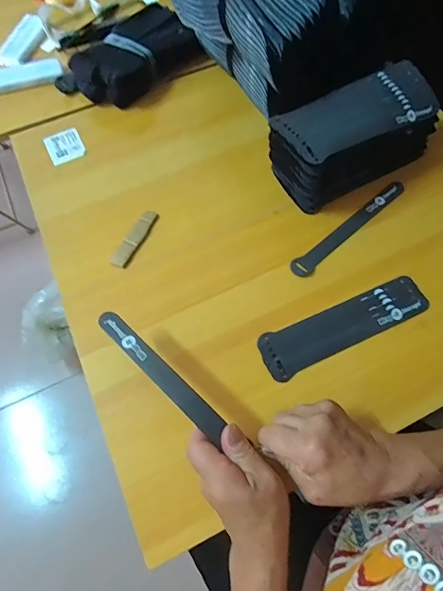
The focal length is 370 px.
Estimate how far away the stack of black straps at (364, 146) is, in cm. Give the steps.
Edge pixels: (273, 174), (434, 93)
Real size: about 22.5 cm
Size in the image = sqrt((434 - 273)^2 + (174 - 93)^2) = 180 px
Distance from the camera = focal length * real size / size in the image = 370 * 22.5 / 180 = 46.2 cm
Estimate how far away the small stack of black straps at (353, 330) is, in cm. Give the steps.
Edge pixels: (264, 363), (417, 285)
Real size: about 19.2 cm
Size in the image = sqrt((417 - 264)^2 + (363 - 285)^2) = 172 px
Distance from the camera = focal length * real size / size in the image = 370 * 19.2 / 172 = 41.3 cm
